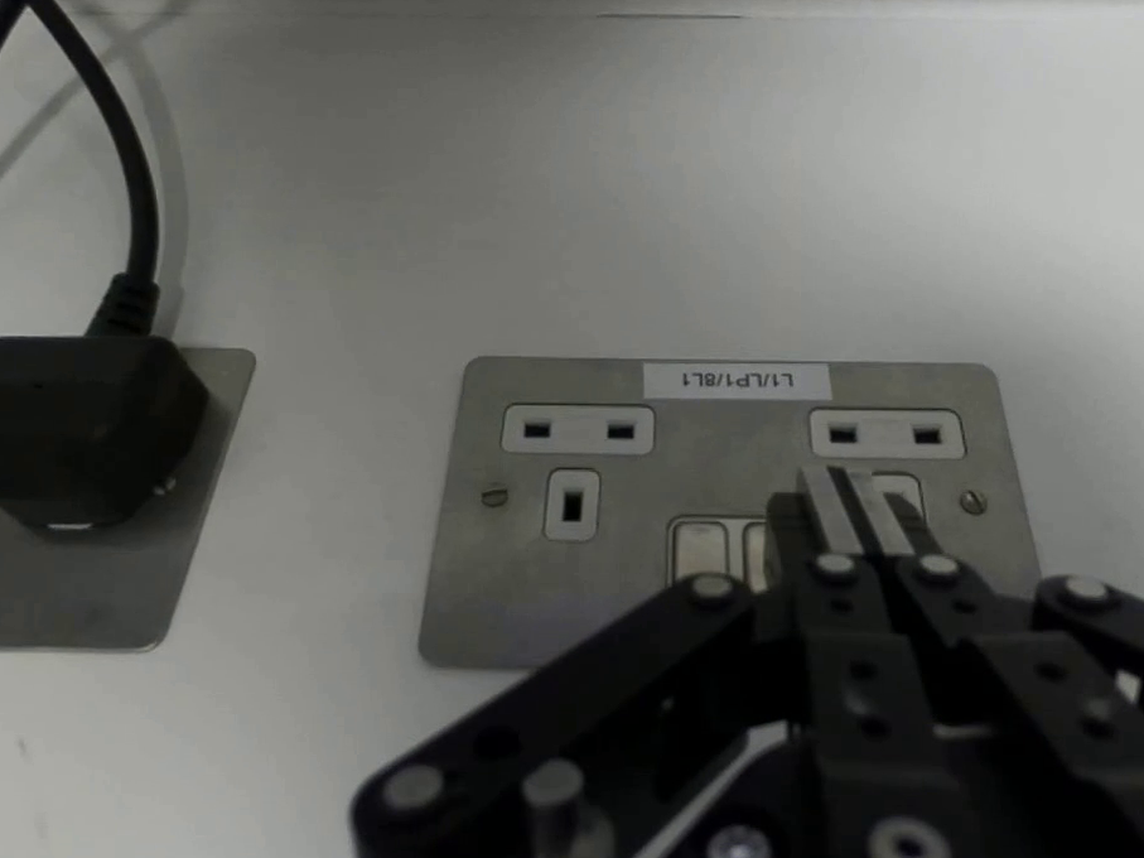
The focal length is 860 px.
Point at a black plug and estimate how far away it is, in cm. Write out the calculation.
Pixel: (71, 410)
Opposite edges: (37, 337), (127, 518)
Apparent size = √((127 - 37)² + (518 - 337)²) = 202 px
Real size ≈ 5.0 cm
Distance from the camera = focal length × real size / apparent size = 860 × 5.0 / 202 = 21.3 cm
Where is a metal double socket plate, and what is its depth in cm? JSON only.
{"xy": [525, 589], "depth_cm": 20.6}
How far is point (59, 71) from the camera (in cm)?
31.0
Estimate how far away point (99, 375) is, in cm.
20.8
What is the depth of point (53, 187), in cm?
27.9
